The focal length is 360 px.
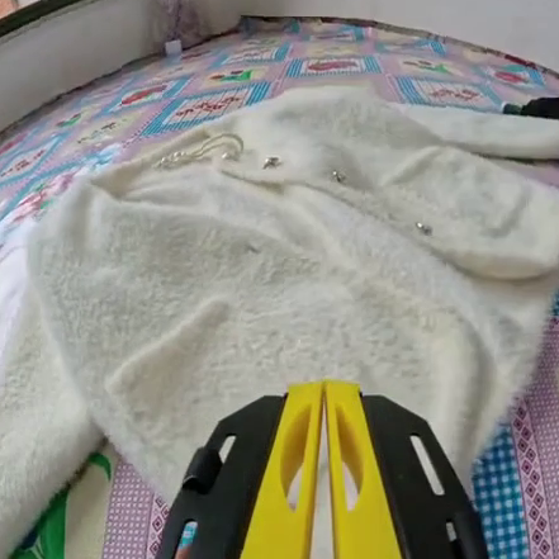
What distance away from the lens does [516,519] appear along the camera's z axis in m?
0.139

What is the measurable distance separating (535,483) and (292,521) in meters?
0.185

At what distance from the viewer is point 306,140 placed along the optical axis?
37.1cm

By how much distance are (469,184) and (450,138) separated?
0.130 m

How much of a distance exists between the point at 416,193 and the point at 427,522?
30.2cm

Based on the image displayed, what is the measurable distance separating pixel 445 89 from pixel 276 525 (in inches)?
30.06

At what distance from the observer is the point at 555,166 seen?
386 mm

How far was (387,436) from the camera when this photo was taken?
8.8cm

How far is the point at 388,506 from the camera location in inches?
2.60

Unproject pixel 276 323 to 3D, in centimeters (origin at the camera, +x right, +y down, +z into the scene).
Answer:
(-0.2, 3.0, 24.5)

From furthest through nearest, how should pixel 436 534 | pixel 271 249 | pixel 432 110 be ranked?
pixel 432 110, pixel 271 249, pixel 436 534

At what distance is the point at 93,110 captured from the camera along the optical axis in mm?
884

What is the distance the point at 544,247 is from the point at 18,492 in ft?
1.429

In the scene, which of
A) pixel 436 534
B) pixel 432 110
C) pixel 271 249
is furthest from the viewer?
pixel 432 110

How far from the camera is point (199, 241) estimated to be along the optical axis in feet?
0.957

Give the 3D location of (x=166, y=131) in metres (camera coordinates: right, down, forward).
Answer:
(-0.186, -0.251, 0.575)

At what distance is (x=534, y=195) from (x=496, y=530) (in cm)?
30.0

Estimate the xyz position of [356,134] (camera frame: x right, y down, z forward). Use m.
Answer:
(0.078, -0.161, 0.380)

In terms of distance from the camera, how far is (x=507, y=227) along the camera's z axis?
0.271 metres

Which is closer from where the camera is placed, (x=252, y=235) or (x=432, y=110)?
(x=252, y=235)

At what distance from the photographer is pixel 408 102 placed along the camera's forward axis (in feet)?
1.802

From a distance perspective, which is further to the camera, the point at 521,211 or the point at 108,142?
the point at 108,142
